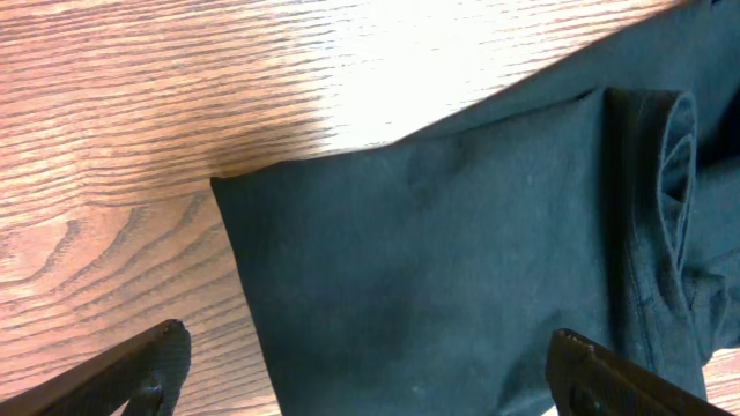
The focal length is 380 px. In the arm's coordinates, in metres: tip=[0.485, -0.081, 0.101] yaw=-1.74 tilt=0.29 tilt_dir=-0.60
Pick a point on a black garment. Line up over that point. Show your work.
Black garment: pixel (538, 220)
Where the gripper would land: (345, 235)
Gap right in the image ~ 0.107 m
Gap up in the image ~ 0.006 m
Image right, in the arm's axes = (cos(yaw), sin(yaw)) = (cos(-1.74), sin(-1.74)) = (-0.168, -0.986)
Image up, in the arm's axes = (-sin(yaw), cos(yaw)) = (0.986, -0.168)
Move = gap right * image right + gap up * image up = 0.107 * (-0.168, -0.986) + 0.006 * (0.986, -0.168) = (-0.012, -0.107) m
New position = tip + move = (0.485, -0.081) + (-0.012, -0.107) = (0.473, -0.188) m
Distance to move = sqrt((-0.012)**2 + (-0.107)**2) = 0.108 m
Lined up before the move (within 0.02 m)? 0.108 >= 0.02, so no
